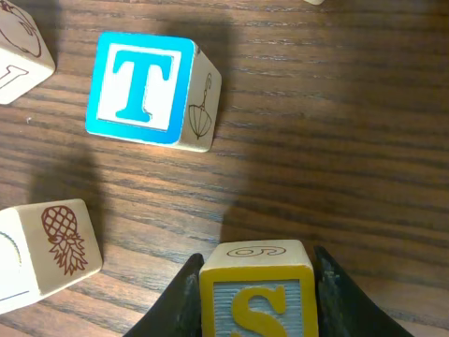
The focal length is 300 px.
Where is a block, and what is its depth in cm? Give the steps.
Pixel: (27, 252)
Endpoints: (6, 210), (36, 300)
Span in pixels = √((36 - 6)² + (300 - 210)²) = 95 px
Real span ≈ 2.9 cm
Distance = focal length · real span / span in pixels = 300 · 2.9 / 95 = 9.2 cm
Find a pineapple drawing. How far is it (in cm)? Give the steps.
Pixel: (59, 219)
Endpoints: (56, 206), (73, 271)
Span in pixels = √((73 - 56)² + (271 - 206)²) = 67 px
Real span ≈ 2.3 cm
Distance = focal length · real span / span in pixels = 300 · 2.3 / 67 = 10.3 cm
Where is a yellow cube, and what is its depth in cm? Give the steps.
Pixel: (256, 274)
Endpoints: (200, 288), (314, 288)
Span in pixels = 314 - 200 = 114 px
Real span ≈ 2.9 cm
Distance = focal length · real span / span in pixels = 300 · 2.9 / 114 = 7.6 cm
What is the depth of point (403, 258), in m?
0.101
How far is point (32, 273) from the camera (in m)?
0.090
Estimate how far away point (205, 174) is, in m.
0.113
